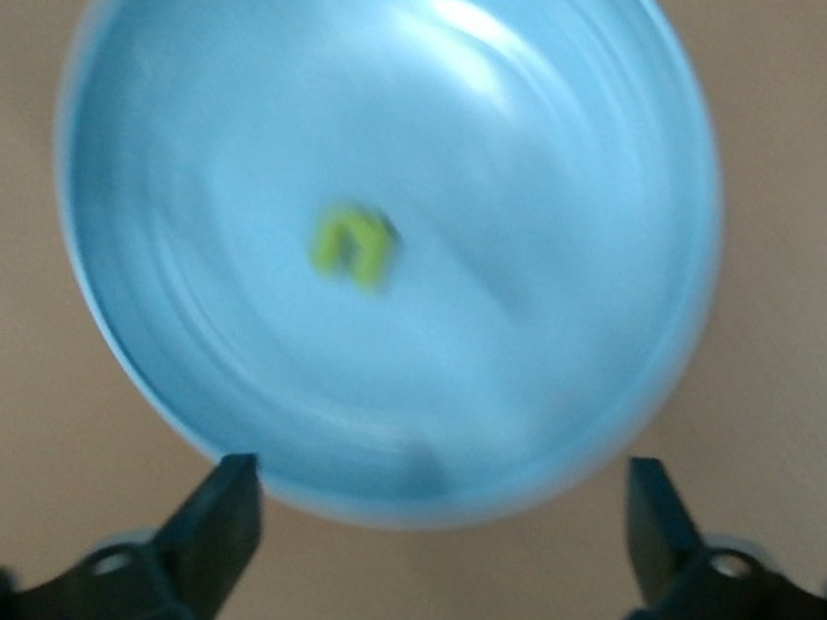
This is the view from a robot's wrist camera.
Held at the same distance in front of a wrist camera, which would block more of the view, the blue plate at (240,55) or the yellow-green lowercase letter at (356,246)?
the blue plate

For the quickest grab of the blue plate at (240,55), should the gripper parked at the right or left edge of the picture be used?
left

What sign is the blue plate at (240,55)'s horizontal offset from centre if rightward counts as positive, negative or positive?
negative

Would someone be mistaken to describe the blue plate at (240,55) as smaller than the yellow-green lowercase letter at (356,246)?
yes

